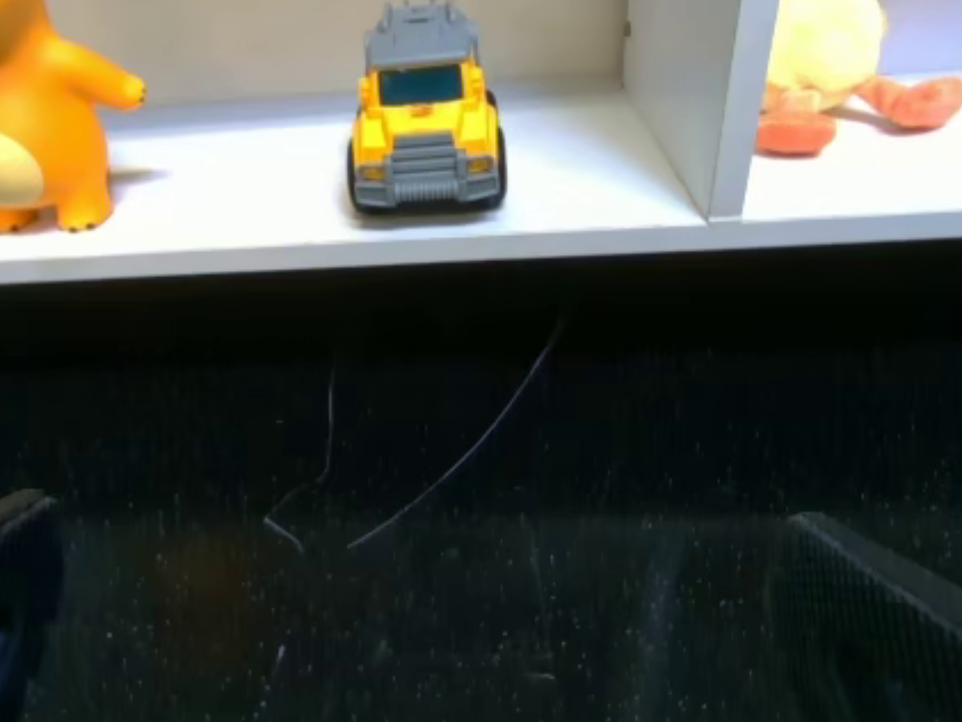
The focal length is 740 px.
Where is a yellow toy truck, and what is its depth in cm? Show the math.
Location: (426, 149)
Edges: (359, 108), (496, 108)
Size in the image = 496 − 359 = 137 px
Real size ≈ 5.3 cm
Depth = focal length × real size ÷ size in the image = 740 × 5.3 ÷ 137 = 28.6 cm
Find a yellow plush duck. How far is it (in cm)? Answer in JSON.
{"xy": [832, 19], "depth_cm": 31.6}
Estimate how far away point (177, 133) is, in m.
0.432
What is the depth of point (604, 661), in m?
0.236
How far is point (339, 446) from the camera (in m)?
0.332
